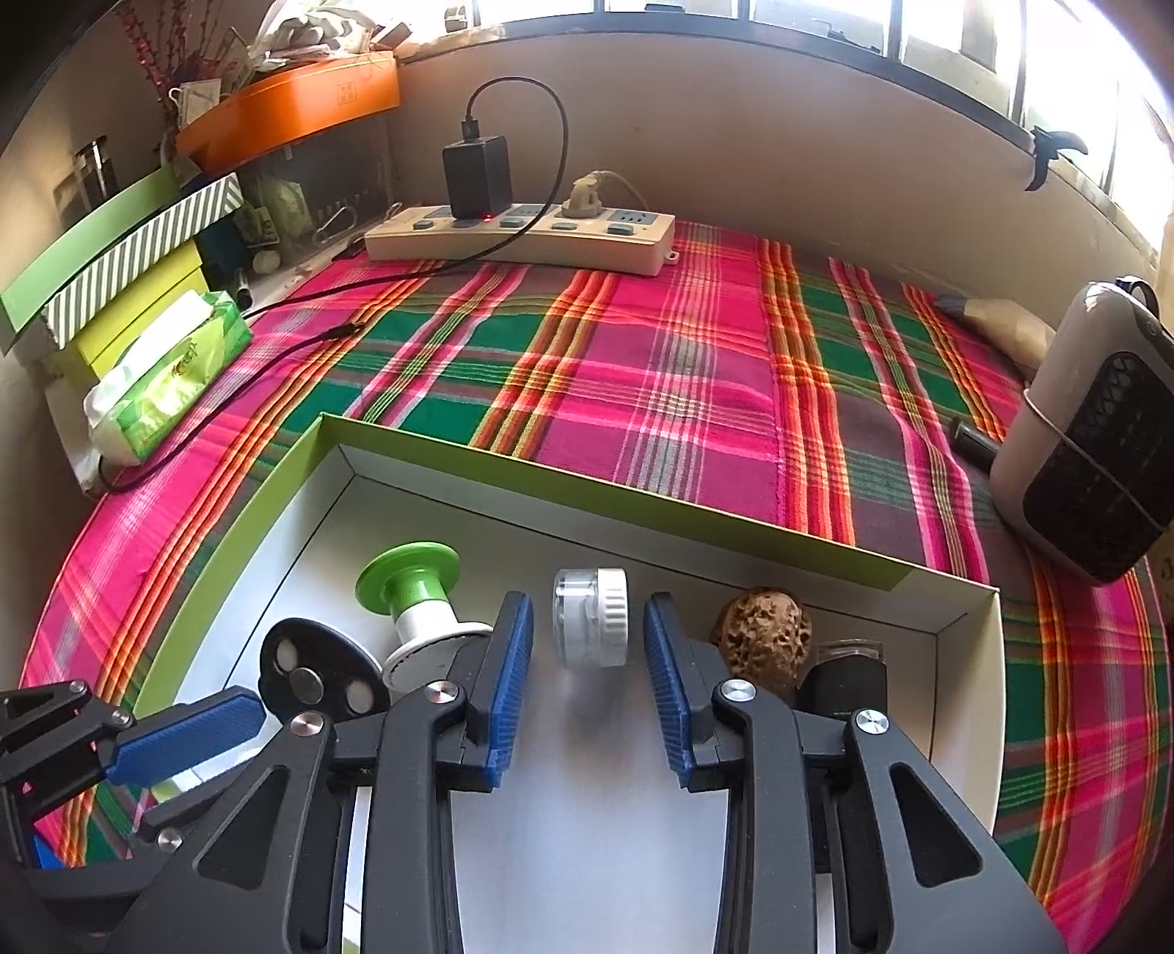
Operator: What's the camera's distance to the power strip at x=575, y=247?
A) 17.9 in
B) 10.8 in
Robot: B) 10.8 in
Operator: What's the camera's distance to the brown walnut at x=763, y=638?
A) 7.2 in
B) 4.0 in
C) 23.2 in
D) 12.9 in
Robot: B) 4.0 in
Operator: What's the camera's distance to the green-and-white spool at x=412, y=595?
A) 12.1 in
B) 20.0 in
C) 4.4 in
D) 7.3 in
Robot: C) 4.4 in
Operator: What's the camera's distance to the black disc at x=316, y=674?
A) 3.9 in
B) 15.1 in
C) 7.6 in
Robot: A) 3.9 in
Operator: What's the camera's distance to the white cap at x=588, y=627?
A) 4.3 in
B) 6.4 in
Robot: A) 4.3 in
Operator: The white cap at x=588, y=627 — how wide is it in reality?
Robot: 0.8 in
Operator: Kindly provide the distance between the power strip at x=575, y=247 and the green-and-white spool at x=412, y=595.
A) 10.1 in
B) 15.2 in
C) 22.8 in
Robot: A) 10.1 in
